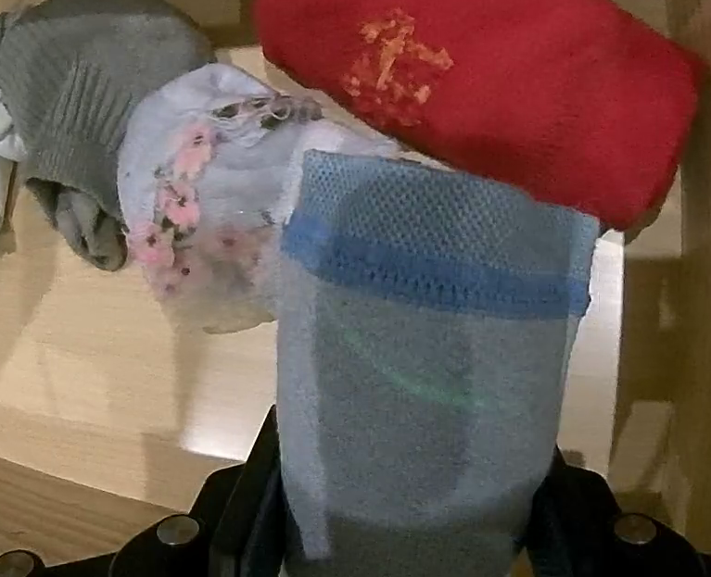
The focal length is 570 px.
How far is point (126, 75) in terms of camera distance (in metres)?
0.158

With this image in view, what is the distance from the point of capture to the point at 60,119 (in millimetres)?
157

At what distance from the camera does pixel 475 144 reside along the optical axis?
0.421ft

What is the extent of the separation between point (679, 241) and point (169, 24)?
0.552ft

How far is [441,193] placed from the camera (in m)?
0.077

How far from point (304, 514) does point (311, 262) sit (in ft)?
0.139

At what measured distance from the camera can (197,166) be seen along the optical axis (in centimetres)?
13.5

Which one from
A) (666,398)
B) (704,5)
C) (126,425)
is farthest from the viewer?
(126,425)

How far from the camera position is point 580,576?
0.069 meters

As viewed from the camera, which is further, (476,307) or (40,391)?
(40,391)

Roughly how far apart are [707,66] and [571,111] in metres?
0.046

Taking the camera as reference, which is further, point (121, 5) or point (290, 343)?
point (121, 5)

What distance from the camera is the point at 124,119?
162mm

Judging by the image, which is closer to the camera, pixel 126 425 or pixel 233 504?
pixel 233 504

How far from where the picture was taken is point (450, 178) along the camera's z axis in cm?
7.7

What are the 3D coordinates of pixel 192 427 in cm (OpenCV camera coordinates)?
(-5.5, 4.6, 18.3)

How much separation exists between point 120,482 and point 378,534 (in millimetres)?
141

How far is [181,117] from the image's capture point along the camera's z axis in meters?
0.141

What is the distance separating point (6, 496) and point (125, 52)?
0.519 feet

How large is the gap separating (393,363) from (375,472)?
0.018 metres

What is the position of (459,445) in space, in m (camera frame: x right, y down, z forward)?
(0.015, 0.024, 0.082)

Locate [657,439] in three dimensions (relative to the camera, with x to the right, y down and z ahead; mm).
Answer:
(89, 46, 149)

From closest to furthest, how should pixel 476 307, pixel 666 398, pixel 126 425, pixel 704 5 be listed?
pixel 476 307 < pixel 704 5 < pixel 666 398 < pixel 126 425
